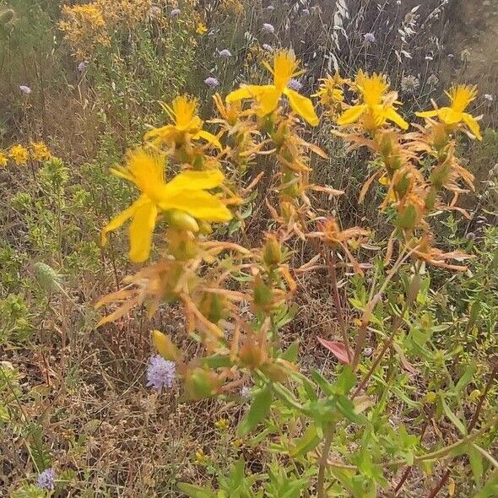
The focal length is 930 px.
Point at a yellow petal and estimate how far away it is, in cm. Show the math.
Pixel: (198, 205)
Endpoints: (167, 198), (231, 213)
Apparent span = √((231 − 167)² + (213 − 198)²) = 66 px
Physical span ≈ 1.4 cm
Distance from the camera = focal length × physical span ÷ apparent span = 930 × 1.4 ÷ 66 = 19.7 cm
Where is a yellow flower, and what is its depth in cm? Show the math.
Pixel: (163, 199)
Endpoints: (102, 231), (224, 177)
Apparent span = √((224 − 102)² + (231 − 177)²) = 133 px
Physical span ≈ 2.8 cm
Distance from the camera = focal length × physical span ÷ apparent span = 930 × 2.8 ÷ 133 = 19.6 cm
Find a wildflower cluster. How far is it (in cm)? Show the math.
Pixel: (409, 157)
Endpoints: (360, 71), (465, 268)
Apparent span = √((465 − 360)² + (268 − 71)²) = 223 px
Physical span ≈ 6.2 cm
Distance from the camera = focal length × physical span ÷ apparent span = 930 × 6.2 ÷ 223 = 25.9 cm
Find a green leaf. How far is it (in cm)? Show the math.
Pixel: (257, 410)
Endpoints: (240, 435), (271, 387)
Apparent span = √((271 − 240)² + (435 − 387)²) = 57 px
Physical span ≈ 1.3 cm
Distance from the camera = focal length × physical span ÷ apparent span = 930 × 1.3 ÷ 57 = 21.2 cm
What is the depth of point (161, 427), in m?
0.366
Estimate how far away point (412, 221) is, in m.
0.244
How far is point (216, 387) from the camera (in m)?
0.208
